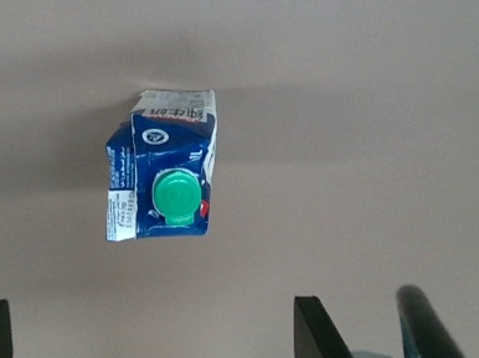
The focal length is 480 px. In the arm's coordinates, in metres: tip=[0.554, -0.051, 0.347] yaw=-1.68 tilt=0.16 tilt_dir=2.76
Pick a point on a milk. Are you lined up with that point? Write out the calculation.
Milk: at (164, 185)
Where the gripper would land: (175, 159)
Error right in the image: about -0.008 m
Error up in the image: about -0.014 m
Image right, in the arm's axes = (cos(yaw), sin(yaw)) = (cos(-1.68), sin(-1.68)) = (-0.109, -0.994)
Image up, in the arm's axes = (-sin(yaw), cos(yaw)) = (0.994, -0.109)
Move = error right * image right + error up * image up = -0.008 * (-0.109, -0.994) + (-0.014) * (0.994, -0.109) = (-0.013, 0.009) m
Target = tip + move = (0.554, -0.051) + (-0.013, 0.009) = (0.541, -0.042) m
Distance to move = sqrt((-0.013)^2 + 0.009^2) = 0.016 m
Lined up (within 0.02 m)? 0.016 < 0.02, so yes
